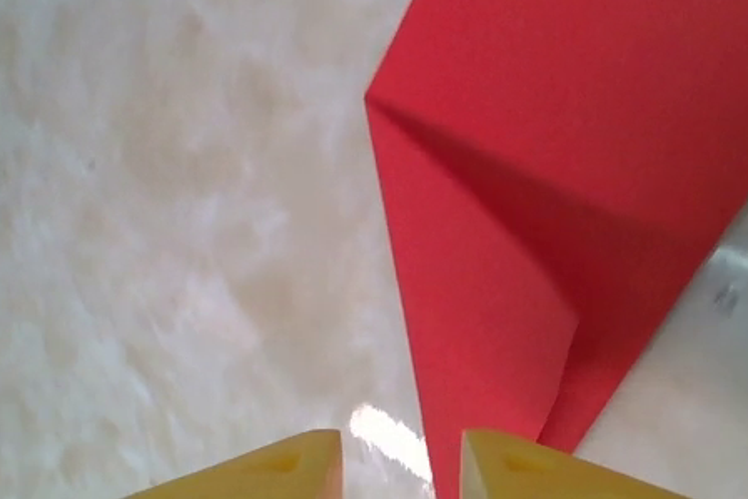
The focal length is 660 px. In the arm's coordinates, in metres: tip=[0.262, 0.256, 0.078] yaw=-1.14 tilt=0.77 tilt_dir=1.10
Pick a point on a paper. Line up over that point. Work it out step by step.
Paper: pixel (616, 55)
Where the gripper would land: (555, 395)
Gap right in the picture ≈ 0.018 m
Gap up in the picture ≈ 0.078 m
Picture right, in the arm's axes = (cos(yaw), sin(yaw)) = (cos(-1.14), sin(-1.14)) = (0.418, -0.909)
Picture up, in the arm's axes = (-sin(yaw), cos(yaw)) = (0.909, 0.418)
Move = gap right · picture right + gap up · picture up = 0.018 · (0.418, -0.909) + 0.078 · (0.909, 0.418) = (0.078, 0.016) m
New position = tip + move = (0.262, 0.256) + (0.078, 0.016) = (0.340, 0.272) m
Length of the move = √(0.078² + 0.016²) = 0.080 m
Lined up already (within 0.02 m)? 0.080 ≥ 0.02, so no
